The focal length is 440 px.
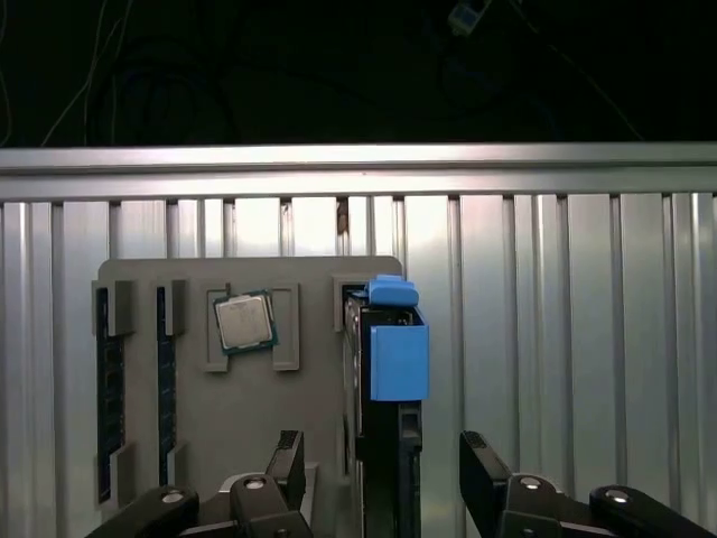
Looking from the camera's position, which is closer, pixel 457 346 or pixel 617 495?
pixel 617 495

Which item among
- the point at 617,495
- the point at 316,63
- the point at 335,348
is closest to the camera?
the point at 617,495

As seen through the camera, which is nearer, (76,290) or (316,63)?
(76,290)

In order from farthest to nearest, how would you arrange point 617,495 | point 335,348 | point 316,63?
point 316,63, point 335,348, point 617,495

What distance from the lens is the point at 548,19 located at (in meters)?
1.098

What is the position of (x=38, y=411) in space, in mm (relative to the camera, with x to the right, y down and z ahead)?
(-221, 94, 302)

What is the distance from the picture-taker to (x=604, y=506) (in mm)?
97

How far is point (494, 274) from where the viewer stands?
1.042 ft

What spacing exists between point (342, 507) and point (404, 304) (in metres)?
0.217

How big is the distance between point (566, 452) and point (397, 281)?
0.808 feet

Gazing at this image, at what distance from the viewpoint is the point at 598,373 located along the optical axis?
319mm

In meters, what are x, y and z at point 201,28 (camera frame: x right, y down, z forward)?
(-0.386, -0.604, 1.075)

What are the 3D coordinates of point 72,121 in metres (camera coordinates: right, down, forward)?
(-0.700, -0.375, 1.070)

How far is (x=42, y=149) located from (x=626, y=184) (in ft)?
1.360

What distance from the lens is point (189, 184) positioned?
31.0 centimetres

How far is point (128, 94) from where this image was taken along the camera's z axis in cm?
106.5

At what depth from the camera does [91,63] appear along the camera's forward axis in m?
1.076

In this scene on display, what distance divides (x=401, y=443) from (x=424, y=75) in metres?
1.086

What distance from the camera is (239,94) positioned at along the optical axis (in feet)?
3.514

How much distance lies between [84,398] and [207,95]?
0.942 m

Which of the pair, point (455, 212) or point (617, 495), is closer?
point (617, 495)

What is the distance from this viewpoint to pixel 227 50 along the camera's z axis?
42.30 inches

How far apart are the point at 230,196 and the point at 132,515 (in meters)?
0.249
